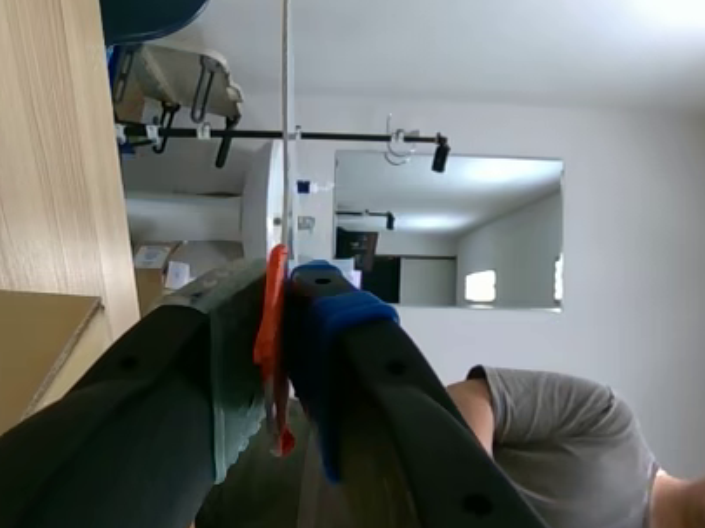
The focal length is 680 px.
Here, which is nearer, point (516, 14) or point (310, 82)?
point (516, 14)

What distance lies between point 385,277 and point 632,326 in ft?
3.07

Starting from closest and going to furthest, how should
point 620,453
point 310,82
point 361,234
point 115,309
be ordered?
point 115,309 → point 620,453 → point 310,82 → point 361,234

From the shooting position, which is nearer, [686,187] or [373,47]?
[373,47]

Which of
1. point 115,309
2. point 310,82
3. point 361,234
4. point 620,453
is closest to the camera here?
point 115,309

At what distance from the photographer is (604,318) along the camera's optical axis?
8.255ft

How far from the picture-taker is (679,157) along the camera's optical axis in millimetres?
2544

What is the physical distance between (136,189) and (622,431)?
187.2cm

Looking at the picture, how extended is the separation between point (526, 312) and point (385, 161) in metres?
0.78

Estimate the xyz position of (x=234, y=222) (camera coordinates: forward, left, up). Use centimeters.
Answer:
(229.6, 39.8, 14.0)

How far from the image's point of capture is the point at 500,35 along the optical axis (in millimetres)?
2009

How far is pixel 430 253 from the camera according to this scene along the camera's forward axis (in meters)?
2.69

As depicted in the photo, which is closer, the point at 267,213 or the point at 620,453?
the point at 620,453

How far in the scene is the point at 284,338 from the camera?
0.11m

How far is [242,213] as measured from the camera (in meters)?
2.24

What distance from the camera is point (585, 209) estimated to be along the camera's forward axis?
2.54 m

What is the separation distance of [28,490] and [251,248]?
2.16 meters

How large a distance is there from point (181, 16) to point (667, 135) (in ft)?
7.89

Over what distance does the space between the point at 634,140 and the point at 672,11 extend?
787 mm

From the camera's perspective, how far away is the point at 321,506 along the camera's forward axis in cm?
103.9

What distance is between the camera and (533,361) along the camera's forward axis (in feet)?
8.24

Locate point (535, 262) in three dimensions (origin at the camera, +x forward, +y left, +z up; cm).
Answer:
(265.3, -70.9, 0.6)

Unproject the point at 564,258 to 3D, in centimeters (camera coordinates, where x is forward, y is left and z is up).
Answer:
(252.9, -78.6, 1.9)
